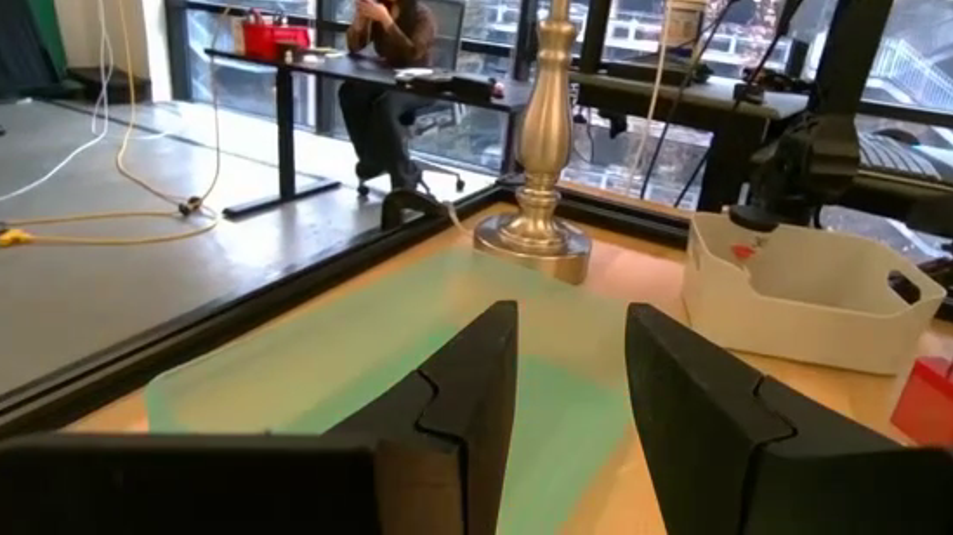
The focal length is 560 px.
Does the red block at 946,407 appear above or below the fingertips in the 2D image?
below

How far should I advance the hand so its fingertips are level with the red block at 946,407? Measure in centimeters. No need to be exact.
23 centimetres

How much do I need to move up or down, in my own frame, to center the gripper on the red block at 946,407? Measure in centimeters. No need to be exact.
19 centimetres down

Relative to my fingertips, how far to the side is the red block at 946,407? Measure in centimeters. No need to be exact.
29 centimetres right

